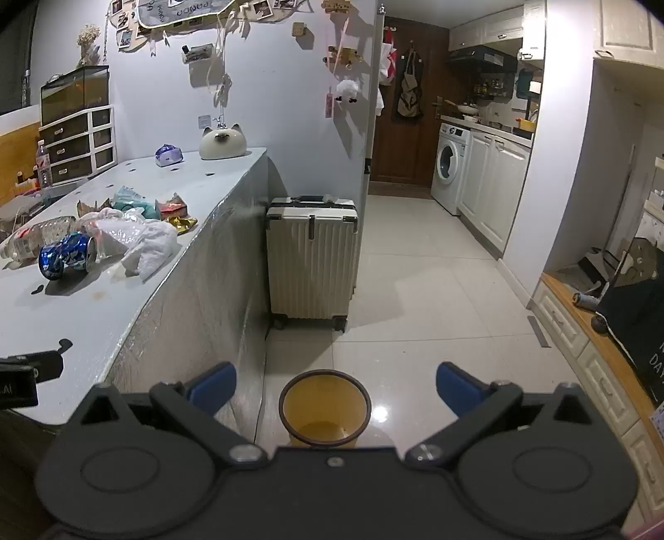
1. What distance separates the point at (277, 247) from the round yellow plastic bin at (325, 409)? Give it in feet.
around 2.0 feet
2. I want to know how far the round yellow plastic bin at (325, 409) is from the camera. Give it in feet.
around 3.2 feet
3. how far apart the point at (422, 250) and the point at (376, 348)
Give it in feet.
around 3.4 feet
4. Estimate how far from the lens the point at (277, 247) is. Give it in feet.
around 3.8 feet
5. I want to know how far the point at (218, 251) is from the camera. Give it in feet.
around 2.0 feet
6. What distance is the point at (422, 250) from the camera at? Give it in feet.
around 7.0 feet
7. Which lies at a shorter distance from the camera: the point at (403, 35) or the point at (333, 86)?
the point at (333, 86)
